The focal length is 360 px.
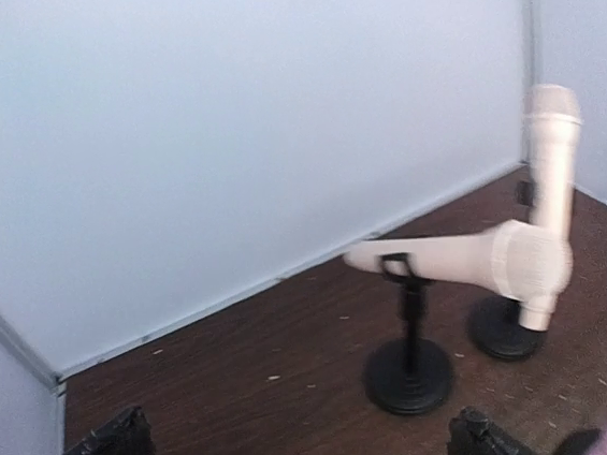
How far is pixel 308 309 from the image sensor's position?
55.8cm

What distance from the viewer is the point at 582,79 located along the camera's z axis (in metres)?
0.580

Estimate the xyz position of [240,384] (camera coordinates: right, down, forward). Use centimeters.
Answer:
(-8.8, 21.8, 46.5)

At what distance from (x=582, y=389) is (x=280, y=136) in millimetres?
558

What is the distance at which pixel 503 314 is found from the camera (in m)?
0.433

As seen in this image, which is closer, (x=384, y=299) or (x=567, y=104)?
(x=567, y=104)

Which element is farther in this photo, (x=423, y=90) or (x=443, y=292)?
(x=423, y=90)

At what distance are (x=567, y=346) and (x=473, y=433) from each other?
453mm

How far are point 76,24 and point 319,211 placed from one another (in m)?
0.489

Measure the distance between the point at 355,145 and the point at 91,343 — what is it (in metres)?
0.591

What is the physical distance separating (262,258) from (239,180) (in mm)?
151

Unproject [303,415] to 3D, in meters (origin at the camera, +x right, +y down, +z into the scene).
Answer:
(0.001, 0.234, 0.408)

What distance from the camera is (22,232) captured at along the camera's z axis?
0.432 m

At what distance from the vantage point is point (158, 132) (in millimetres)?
470

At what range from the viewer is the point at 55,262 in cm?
47.4

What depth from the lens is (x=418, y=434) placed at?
1.160 feet

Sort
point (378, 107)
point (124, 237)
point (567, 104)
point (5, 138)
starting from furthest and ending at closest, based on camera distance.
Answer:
point (378, 107)
point (124, 237)
point (5, 138)
point (567, 104)

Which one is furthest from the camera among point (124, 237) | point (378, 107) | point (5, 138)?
point (378, 107)

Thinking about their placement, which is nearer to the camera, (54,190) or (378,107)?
(54,190)

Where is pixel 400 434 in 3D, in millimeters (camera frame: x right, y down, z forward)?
(113, 237, 360)

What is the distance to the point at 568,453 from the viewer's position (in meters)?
0.262

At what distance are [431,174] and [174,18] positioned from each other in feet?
1.811

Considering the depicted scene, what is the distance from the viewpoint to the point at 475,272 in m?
0.215
